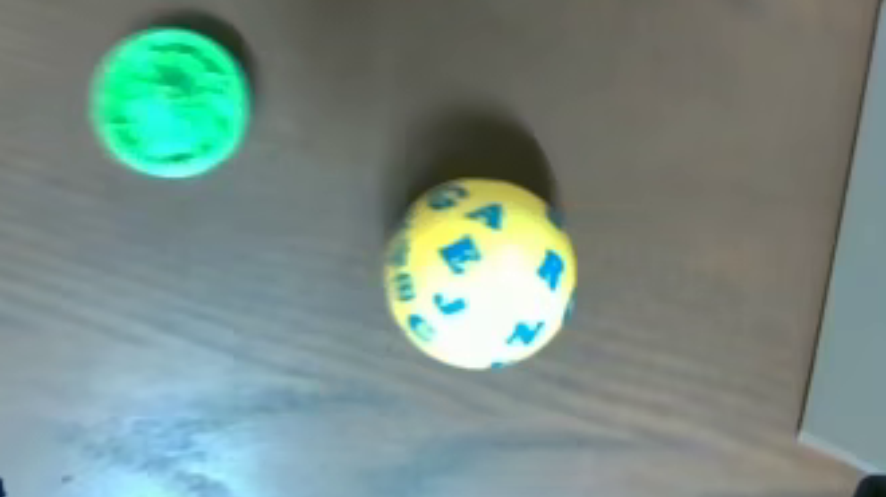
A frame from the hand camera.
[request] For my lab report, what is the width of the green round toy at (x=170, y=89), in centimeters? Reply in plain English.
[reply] In reality, the green round toy at (x=170, y=89) is 5.4 centimeters wide.
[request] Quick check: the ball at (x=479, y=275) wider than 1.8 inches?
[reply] yes
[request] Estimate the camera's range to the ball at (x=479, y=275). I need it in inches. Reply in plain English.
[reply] The ball at (x=479, y=275) has a depth from the camera of 10.9 inches.
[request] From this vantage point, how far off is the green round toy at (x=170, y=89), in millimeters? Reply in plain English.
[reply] Looking through the camera, the green round toy at (x=170, y=89) is about 306 millimeters away.
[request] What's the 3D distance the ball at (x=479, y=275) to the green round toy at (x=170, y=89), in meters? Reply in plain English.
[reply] The distance from the ball at (x=479, y=275) to the green round toy at (x=170, y=89) is 0.126 meters.
